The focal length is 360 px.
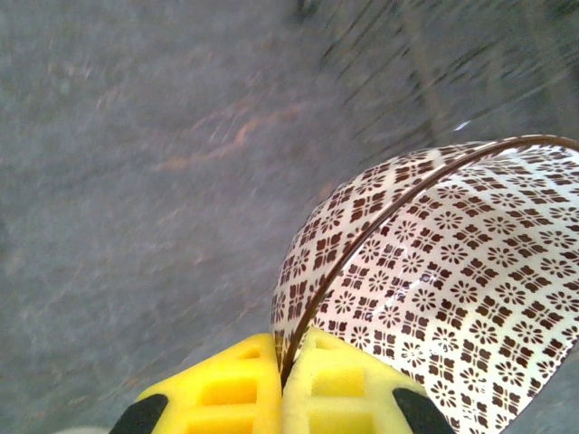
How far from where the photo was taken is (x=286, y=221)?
0.39m

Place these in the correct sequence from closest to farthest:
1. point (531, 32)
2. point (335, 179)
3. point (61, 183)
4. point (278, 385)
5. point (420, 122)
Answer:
point (278, 385) < point (61, 183) < point (335, 179) < point (420, 122) < point (531, 32)

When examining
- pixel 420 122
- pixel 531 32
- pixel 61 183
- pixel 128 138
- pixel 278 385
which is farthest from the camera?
pixel 531 32

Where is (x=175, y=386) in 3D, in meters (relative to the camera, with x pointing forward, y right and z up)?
(0.065, -0.020, -0.031)

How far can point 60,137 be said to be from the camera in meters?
0.33

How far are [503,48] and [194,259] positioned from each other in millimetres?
557

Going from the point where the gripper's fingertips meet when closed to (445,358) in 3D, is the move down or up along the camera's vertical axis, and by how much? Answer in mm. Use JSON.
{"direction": "down", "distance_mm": 22}

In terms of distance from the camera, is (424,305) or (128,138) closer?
(424,305)

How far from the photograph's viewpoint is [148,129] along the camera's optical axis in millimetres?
359

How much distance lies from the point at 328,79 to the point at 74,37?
27.7 cm

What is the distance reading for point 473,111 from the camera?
0.50 metres

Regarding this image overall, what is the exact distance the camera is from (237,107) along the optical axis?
39.3 centimetres

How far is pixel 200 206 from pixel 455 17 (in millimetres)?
472

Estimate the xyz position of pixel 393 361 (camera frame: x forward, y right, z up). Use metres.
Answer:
(0.142, 0.043, -0.058)

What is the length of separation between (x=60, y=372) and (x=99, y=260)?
9.8cm

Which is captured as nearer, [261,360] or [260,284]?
[261,360]

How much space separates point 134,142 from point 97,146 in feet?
0.11

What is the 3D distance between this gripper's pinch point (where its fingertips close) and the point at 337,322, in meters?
0.05

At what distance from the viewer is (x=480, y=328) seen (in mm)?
140

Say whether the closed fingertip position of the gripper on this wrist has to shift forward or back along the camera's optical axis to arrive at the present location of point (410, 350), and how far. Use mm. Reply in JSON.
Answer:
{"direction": "forward", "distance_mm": 50}

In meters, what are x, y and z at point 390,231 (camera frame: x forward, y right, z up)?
(0.142, 0.042, -0.005)

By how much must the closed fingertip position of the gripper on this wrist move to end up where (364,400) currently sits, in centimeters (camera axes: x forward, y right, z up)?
(-3.3, 1.2, 0.3)

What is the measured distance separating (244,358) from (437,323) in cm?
10.0

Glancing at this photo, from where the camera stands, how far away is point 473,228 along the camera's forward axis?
13.6cm

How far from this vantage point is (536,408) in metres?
0.45

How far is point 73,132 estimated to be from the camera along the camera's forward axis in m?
0.34

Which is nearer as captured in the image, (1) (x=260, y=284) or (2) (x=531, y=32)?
(1) (x=260, y=284)
